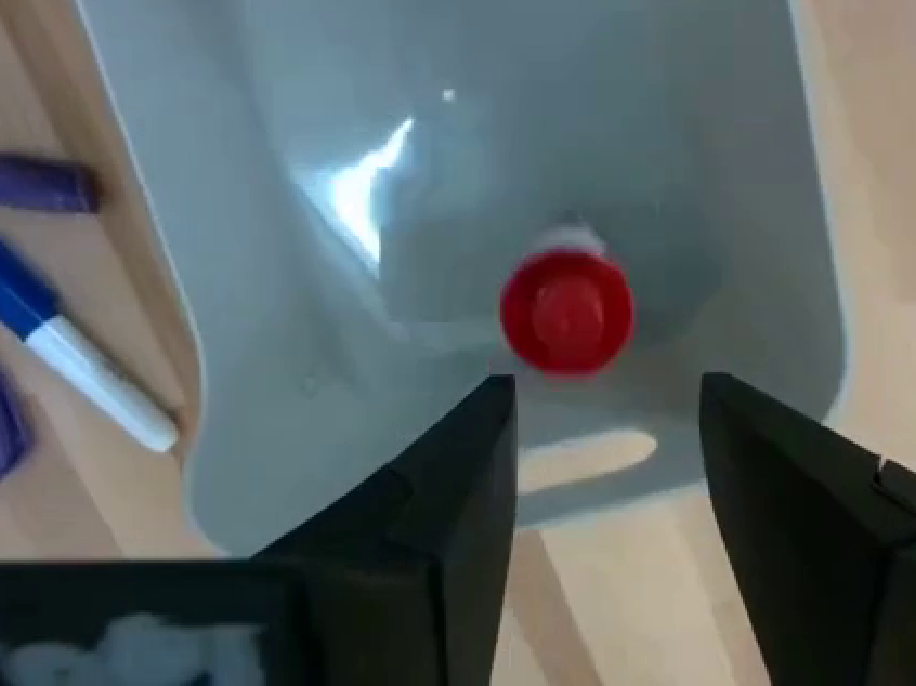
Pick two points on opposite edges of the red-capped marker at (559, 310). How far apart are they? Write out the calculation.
Physical span: about 1.7 cm
Edges: (501, 310), (633, 310)
Span in pixels = 633 - 501 = 132 px
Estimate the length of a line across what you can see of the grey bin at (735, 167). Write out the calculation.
Physical span: about 13.9 cm
Edges: (162, 236), (809, 127)
Span in pixels = sqrt((809 - 162)^2 + (236 - 127)^2) = 656 px
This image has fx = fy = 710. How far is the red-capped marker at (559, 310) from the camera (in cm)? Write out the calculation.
Distance = focal length * physical span / span in pixels = 710 * 1.7 / 132 = 9.1 cm
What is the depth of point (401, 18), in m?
0.199
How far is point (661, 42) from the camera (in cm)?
20.0
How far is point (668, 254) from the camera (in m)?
0.212
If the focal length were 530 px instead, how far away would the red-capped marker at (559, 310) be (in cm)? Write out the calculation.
Distance = focal length * physical span / span in pixels = 530 * 1.7 / 132 = 6.8 cm
